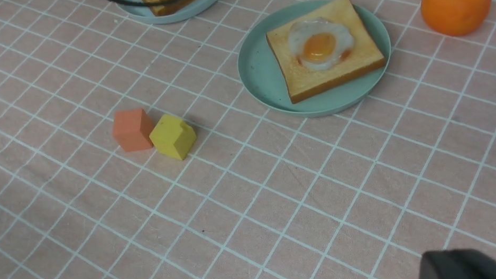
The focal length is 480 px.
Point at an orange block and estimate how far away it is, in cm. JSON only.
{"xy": [132, 124], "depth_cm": 56.0}
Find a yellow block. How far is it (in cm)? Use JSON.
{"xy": [172, 135], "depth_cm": 54.2}
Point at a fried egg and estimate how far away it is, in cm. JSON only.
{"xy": [320, 37], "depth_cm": 56.8}
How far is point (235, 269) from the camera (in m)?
0.481
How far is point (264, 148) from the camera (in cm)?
55.1
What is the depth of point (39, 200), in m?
0.578
